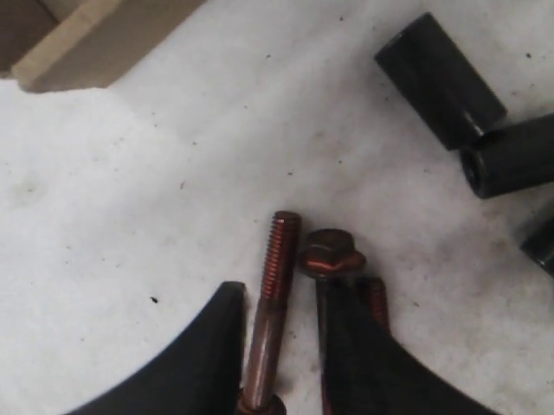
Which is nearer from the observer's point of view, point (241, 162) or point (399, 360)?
point (399, 360)

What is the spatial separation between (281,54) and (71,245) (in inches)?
3.72

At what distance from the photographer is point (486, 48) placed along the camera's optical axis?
118mm

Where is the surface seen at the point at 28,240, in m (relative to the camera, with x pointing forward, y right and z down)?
(0.148, -0.085, 0.018)

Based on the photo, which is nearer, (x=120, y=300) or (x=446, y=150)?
(x=446, y=150)

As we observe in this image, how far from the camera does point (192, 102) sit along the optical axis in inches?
5.17

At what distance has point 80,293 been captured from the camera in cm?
14.9

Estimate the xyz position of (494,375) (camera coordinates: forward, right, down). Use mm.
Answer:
(136, 68, 59)

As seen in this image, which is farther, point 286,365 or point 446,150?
point 286,365

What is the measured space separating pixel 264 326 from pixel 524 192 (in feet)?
0.283

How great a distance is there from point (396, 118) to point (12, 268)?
0.138 metres

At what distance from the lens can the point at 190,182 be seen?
0.137 metres

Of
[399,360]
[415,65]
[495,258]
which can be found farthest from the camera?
[495,258]

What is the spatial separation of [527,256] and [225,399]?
0.097 m

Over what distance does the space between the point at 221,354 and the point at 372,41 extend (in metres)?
0.092

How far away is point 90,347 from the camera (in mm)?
153

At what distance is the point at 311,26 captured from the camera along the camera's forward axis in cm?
12.3

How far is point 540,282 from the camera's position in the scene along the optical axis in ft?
0.421

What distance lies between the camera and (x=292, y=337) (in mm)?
143

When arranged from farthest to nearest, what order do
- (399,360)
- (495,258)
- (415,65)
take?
(495,258), (415,65), (399,360)

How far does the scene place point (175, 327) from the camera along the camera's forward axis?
148mm

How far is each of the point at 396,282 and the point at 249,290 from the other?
0.047 m

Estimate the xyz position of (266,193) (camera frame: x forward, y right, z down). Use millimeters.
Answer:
(134, -4, 1)
